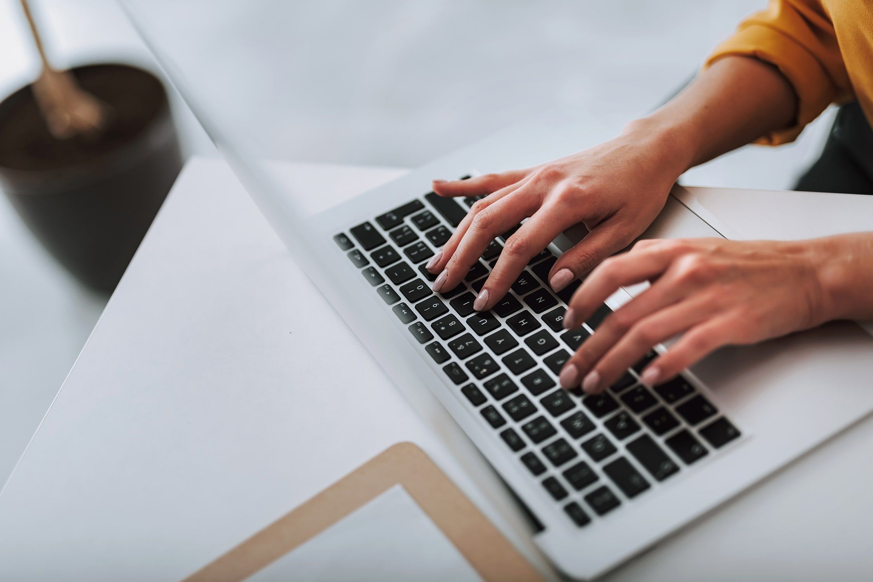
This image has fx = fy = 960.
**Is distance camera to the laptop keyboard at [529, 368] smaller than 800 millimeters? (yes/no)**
Yes

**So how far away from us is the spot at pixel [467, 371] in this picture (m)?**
0.598

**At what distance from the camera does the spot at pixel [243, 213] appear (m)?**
0.765

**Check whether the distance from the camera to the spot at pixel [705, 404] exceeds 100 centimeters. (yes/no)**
No

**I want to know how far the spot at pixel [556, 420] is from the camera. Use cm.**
56.5

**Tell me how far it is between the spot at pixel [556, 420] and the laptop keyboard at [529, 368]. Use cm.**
4.3

